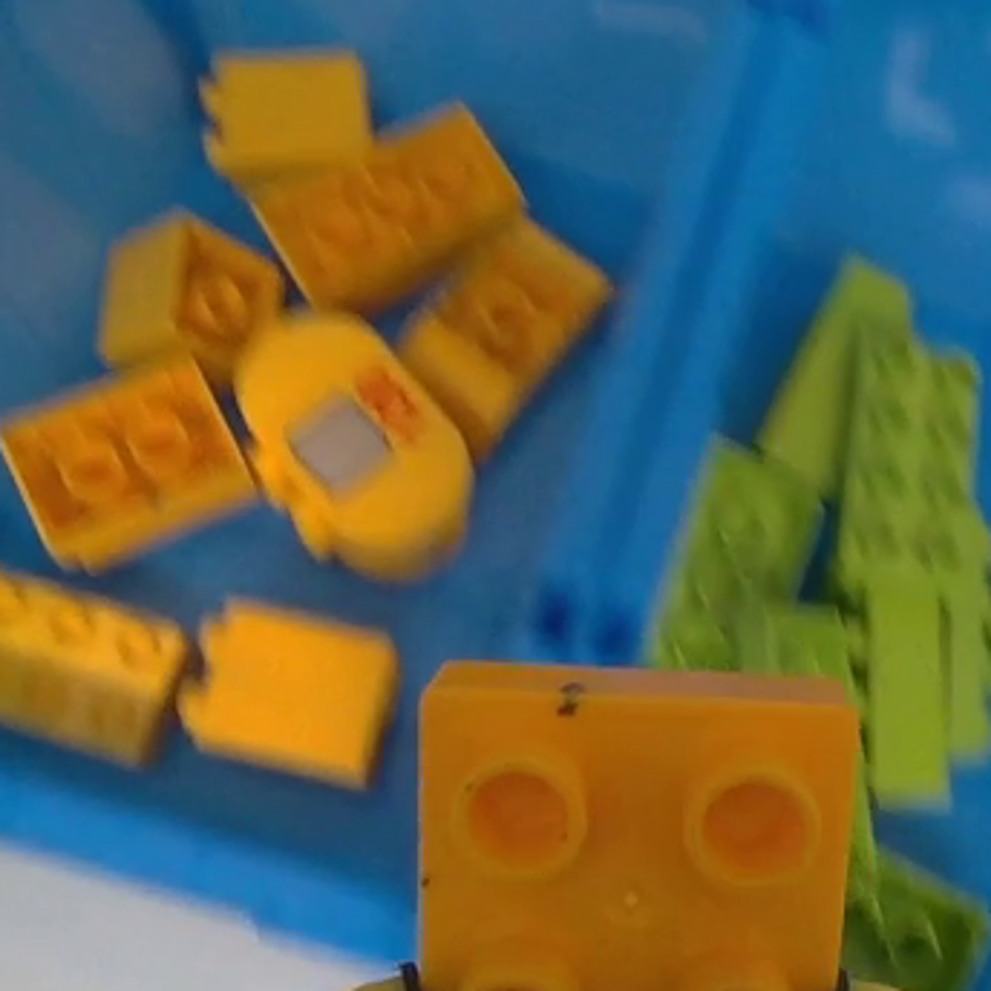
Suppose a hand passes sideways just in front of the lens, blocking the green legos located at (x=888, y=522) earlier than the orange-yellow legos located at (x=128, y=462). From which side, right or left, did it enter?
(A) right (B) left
A
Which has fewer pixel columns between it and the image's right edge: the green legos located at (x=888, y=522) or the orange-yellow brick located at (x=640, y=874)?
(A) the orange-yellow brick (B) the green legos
B
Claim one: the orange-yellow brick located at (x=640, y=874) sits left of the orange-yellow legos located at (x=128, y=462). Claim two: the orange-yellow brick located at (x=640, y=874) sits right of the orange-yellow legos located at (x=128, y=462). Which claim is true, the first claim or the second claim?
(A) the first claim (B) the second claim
B
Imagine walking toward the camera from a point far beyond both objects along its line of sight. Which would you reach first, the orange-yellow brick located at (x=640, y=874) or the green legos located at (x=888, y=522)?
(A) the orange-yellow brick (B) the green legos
B
